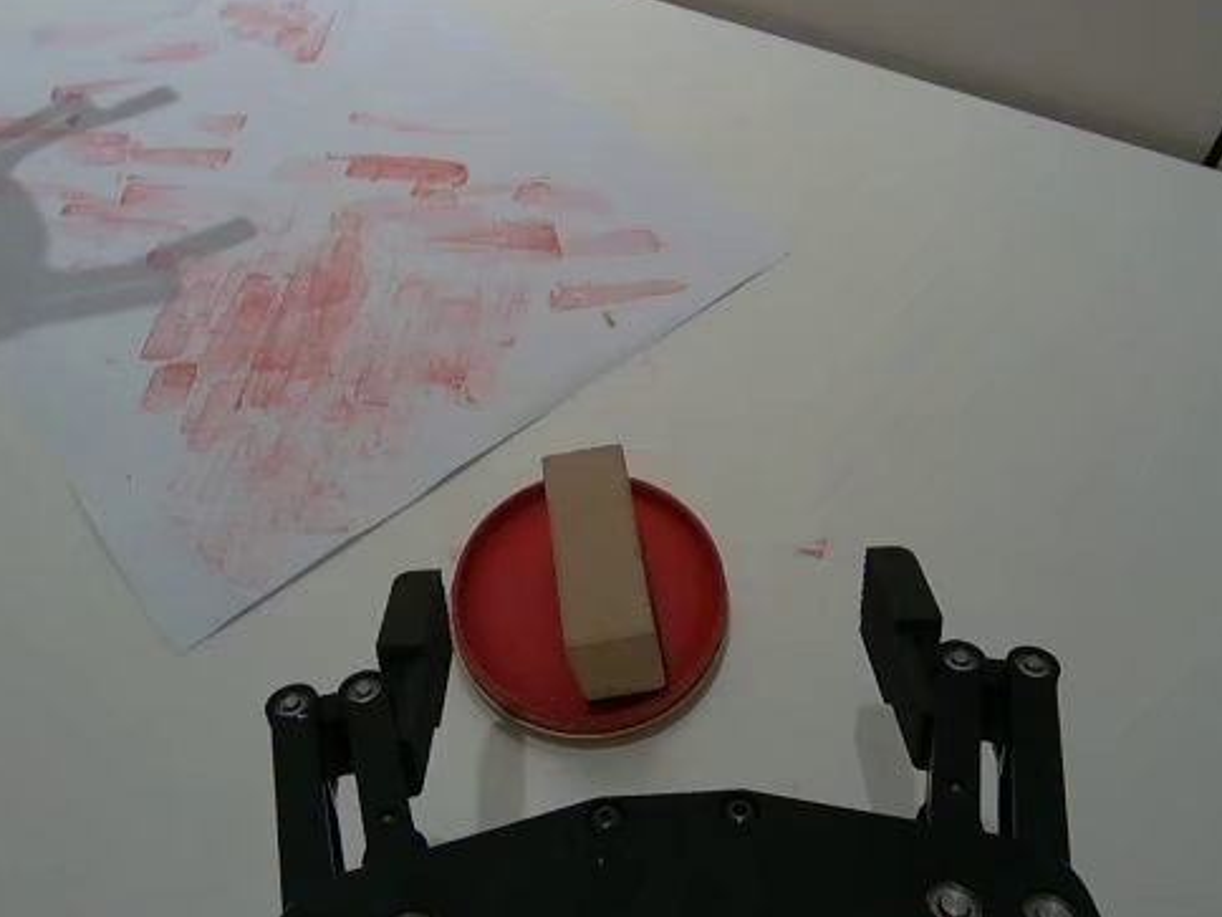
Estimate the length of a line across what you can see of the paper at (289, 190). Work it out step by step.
Actual span ≈ 21.3 cm
Edges: (8, 373), (504, 52)
Apparent span = √((504 - 8)² + (373 - 52)²) = 591 px
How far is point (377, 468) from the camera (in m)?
0.270
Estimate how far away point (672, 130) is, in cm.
37.1
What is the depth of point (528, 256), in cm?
32.5
